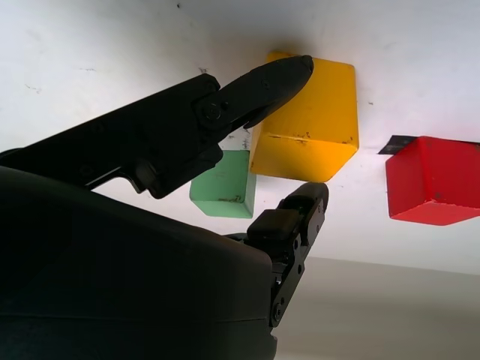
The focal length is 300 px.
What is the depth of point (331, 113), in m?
0.142
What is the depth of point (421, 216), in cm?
21.3
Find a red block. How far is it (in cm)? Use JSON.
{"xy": [433, 174], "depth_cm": 19.3}
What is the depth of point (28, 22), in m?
0.157
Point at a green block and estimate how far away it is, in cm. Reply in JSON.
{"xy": [222, 191], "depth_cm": 24.5}
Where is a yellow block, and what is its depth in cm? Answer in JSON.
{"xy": [305, 142], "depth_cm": 13.8}
